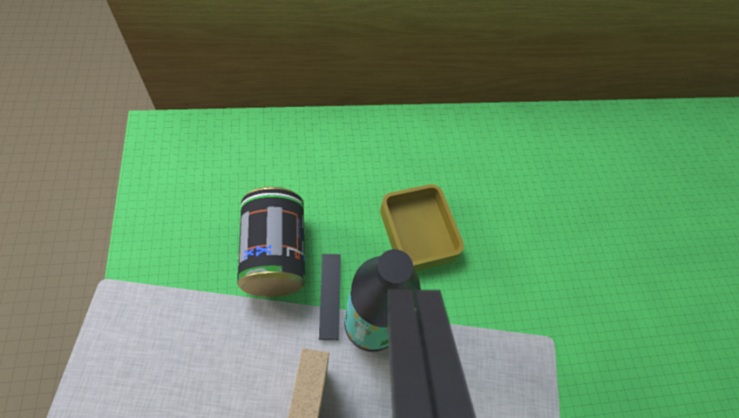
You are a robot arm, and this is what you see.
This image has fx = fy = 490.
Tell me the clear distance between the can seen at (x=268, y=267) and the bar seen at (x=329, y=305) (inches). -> 1 inch
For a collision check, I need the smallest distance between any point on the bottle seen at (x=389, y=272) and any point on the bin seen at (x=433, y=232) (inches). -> 2 inches
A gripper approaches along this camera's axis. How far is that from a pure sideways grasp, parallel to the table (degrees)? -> 62°
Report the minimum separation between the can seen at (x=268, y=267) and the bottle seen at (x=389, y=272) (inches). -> 2 inches
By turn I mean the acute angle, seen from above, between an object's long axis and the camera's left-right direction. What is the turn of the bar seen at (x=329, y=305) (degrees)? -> 90°
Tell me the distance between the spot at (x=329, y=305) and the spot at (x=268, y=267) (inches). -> 4 inches
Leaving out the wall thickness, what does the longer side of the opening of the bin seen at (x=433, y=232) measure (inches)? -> 4 inches
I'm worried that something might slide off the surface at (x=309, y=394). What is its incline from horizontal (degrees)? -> 0°
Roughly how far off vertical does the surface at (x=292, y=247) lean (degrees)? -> 49°
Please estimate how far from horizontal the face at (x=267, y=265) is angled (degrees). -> 2°
